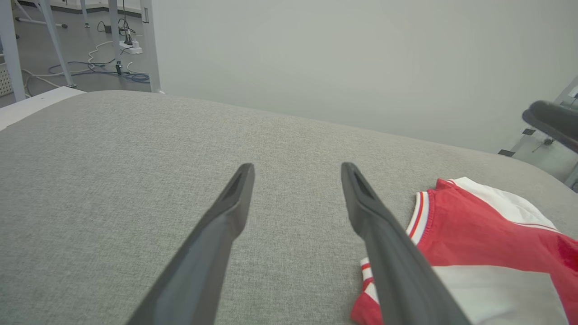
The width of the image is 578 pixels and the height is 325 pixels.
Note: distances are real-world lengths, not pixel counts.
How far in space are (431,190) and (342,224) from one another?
14.0 centimetres

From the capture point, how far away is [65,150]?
0.235 m

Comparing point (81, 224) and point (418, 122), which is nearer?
point (81, 224)

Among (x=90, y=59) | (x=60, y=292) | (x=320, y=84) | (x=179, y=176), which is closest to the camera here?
(x=60, y=292)

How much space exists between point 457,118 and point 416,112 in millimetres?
140

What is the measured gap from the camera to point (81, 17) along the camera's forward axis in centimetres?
196.7

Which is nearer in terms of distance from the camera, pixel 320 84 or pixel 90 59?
pixel 320 84

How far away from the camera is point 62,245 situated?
0.522 feet

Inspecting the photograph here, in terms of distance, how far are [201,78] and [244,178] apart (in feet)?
2.030

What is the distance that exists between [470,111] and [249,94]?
0.667 m

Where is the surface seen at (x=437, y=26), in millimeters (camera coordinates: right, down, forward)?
(364, -313, 526)

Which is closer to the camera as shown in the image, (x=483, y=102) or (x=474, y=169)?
(x=474, y=169)

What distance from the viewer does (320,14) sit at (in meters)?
0.519

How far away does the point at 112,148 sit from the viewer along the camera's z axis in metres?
0.249

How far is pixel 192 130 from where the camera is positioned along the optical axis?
30.5 centimetres

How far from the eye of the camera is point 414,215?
0.821 feet

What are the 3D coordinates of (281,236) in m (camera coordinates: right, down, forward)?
(-0.006, 0.075, 0.201)

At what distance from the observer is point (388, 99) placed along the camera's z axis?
2.104 feet

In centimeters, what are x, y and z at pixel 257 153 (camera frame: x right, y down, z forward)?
(-4.1, -0.2, 28.9)

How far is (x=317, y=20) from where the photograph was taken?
20.71 inches

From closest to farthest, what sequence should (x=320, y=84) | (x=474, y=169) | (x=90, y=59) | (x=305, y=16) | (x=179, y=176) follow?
(x=179, y=176), (x=474, y=169), (x=305, y=16), (x=320, y=84), (x=90, y=59)

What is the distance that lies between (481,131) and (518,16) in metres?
0.333

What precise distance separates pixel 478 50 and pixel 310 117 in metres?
0.472
